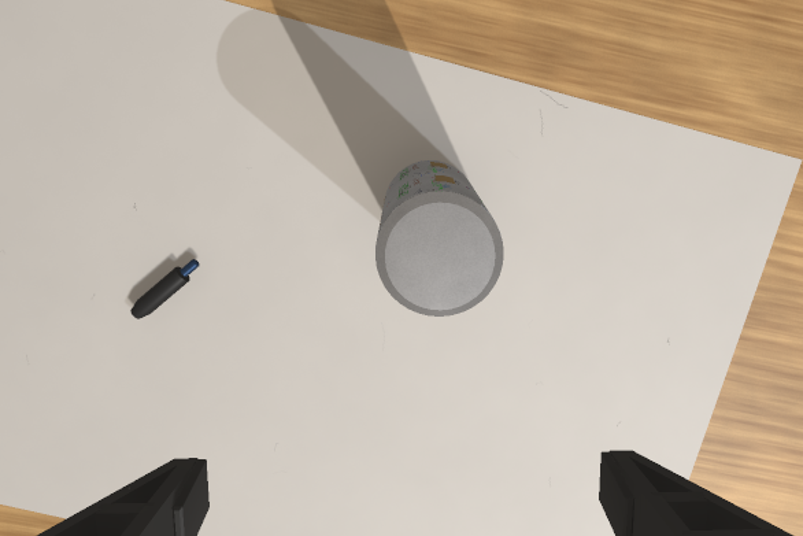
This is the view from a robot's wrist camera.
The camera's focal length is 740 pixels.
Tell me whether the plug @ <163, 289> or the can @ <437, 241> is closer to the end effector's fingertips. can
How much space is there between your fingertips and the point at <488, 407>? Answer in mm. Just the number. 340
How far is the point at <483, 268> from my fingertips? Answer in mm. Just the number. 180
